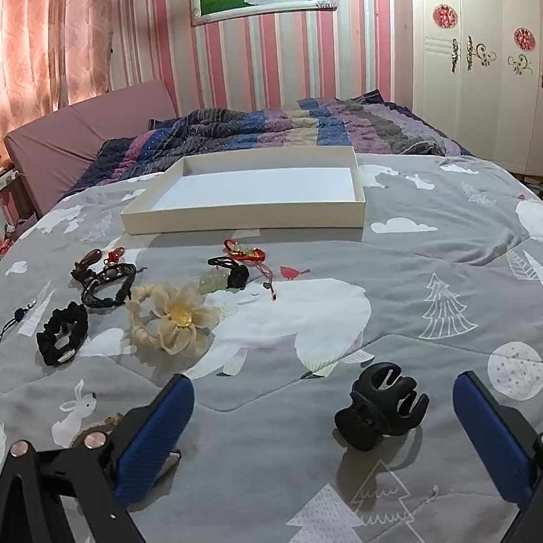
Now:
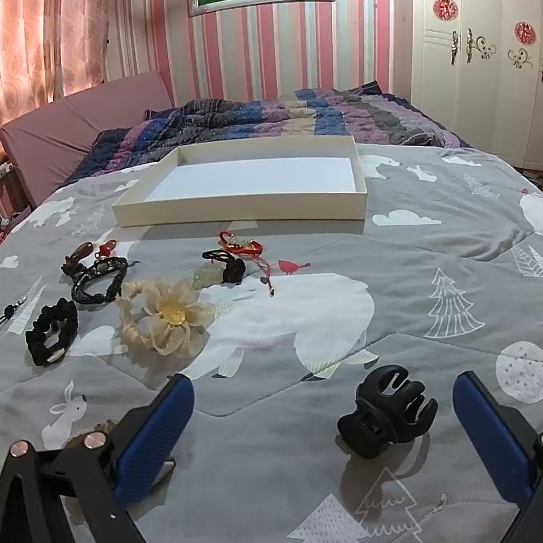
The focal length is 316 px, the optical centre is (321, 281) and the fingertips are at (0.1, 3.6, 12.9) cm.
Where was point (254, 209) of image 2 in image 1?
[257, 218]
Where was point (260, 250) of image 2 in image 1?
[263, 257]
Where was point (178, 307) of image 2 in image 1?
[185, 309]
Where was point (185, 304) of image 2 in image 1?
[191, 307]
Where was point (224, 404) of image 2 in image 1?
[228, 400]
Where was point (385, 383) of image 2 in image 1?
[380, 379]
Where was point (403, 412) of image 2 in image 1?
[396, 406]
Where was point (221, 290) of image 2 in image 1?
[225, 295]
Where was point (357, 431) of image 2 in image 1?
[353, 424]
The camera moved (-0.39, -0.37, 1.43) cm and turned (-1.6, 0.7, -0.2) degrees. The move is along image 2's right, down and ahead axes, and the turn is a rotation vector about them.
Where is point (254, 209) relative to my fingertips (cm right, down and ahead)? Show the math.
Match in image 1: (257, 218)
Lens distortion: small
Without the rotation = (257, 218) rotated by (1.6, -0.7, 0.2) degrees = (253, 208)
Disparity in x = 253 - 254 = -1 px, too small to triangulate
Depth ≈ 34.6 cm
Right of the camera ≈ -7.6 cm
Down from the camera ≈ -8.1 cm
From the fingertips = (right, down, depth) - fingertips = (-7.6, -8.1, 34.6) - (0.1, 3.6, 12.9) = (-7.7, -11.7, 21.7) cm
Would the fingertips close on that exact spot? no
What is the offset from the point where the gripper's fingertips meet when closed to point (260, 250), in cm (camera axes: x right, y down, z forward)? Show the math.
Match in image 1: (263, 257)
Lens distortion: small
Without the rotation = (263, 257) rotated by (1.6, -0.7, 0.2) degrees = (259, 248)
Disparity in y = 248 - 250 = -2 px, too small to triangulate
Depth ≈ 30.8 cm
Right of the camera = (x - centre x) × depth / focal length = (260 - 321) × 30.8 / 316 = -5.9 cm
Down from the camera = (y - centre y) × depth / focal length = (250 - 281) × 30.8 / 316 = -3.0 cm
From the fingertips = (right, down, depth) - fingertips = (-5.9, -3.0, 30.8) - (0.1, 3.6, 12.9) = (-6.0, -6.6, 17.9) cm
Would the fingertips close on that exact spot? no
